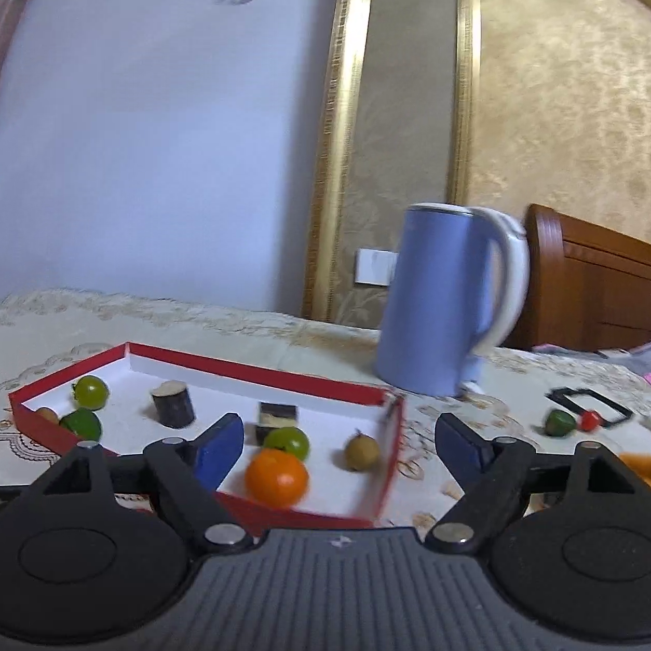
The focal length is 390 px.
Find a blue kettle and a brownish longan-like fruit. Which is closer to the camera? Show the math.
Blue kettle: at (438, 303), depth ≈ 43.9 cm
Brownish longan-like fruit: at (361, 452), depth ≈ 28.1 cm
Compare the depths: 28.1 < 43.9
Closer to the camera: brownish longan-like fruit
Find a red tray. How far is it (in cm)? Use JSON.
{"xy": [386, 479], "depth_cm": 24.3}
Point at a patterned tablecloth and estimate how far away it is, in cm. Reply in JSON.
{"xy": [189, 319], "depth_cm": 65.2}
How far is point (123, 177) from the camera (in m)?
0.94
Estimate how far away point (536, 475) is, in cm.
8.0
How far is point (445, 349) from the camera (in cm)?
44.4
